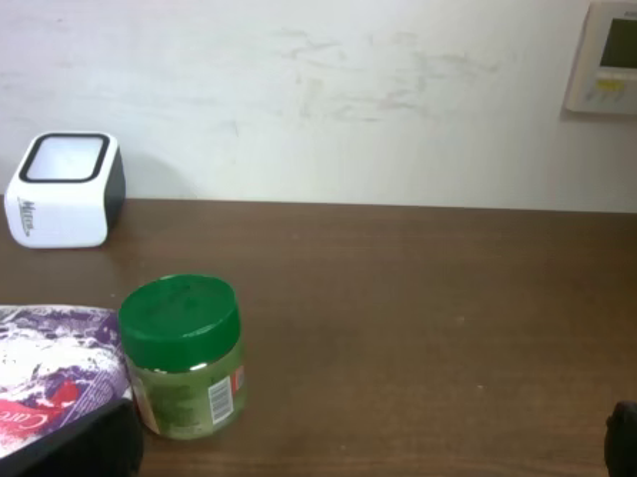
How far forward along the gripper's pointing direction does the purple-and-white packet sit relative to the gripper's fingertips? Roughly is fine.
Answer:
Counting only the direction the gripper points, the purple-and-white packet is ahead of the jaw tips by 13 centimetres.
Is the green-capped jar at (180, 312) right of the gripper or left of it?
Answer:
To bring the tool in line with the green-capped jar, nudge it left.
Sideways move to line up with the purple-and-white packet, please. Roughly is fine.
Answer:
Taken left-right from the claw, the purple-and-white packet is located 19 centimetres left.
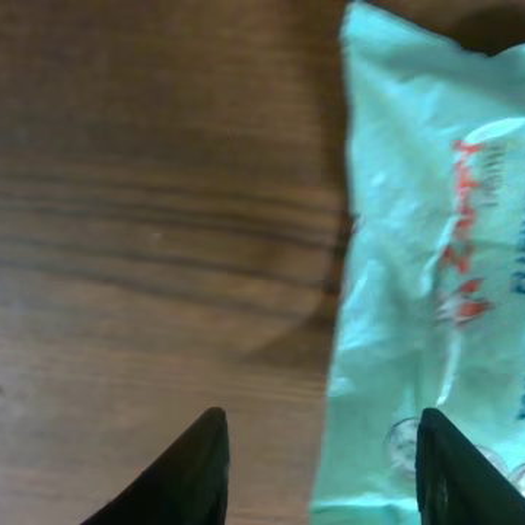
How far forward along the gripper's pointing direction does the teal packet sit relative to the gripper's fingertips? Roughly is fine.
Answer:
Counting only the direction the gripper points, the teal packet is ahead of the jaw tips by 4 centimetres.
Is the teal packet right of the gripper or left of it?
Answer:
To bring the tool in line with the teal packet, nudge it right.
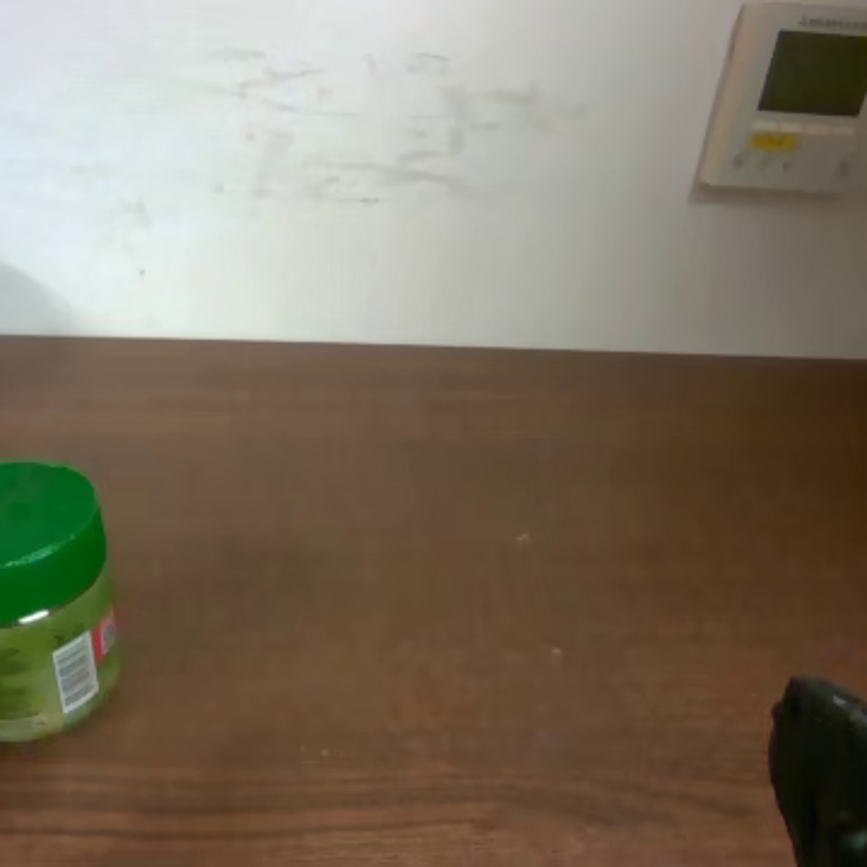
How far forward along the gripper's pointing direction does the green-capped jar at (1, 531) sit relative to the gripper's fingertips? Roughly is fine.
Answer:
Counting only the direction the gripper points, the green-capped jar is ahead of the jaw tips by 15 centimetres.
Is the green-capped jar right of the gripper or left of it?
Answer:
To bring the tool in line with the green-capped jar, nudge it left.
